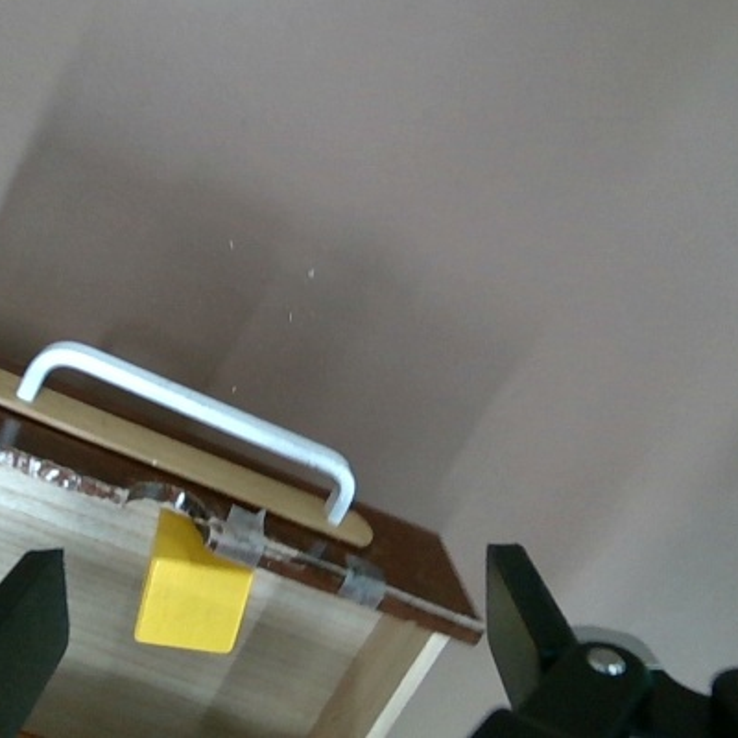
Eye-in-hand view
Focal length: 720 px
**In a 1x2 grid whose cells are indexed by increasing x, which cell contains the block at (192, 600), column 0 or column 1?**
column 0

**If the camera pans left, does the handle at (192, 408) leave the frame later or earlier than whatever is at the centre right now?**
later

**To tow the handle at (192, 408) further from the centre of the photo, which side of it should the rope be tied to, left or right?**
left

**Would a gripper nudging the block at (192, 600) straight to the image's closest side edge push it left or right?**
left

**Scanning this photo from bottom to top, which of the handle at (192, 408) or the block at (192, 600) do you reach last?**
the handle

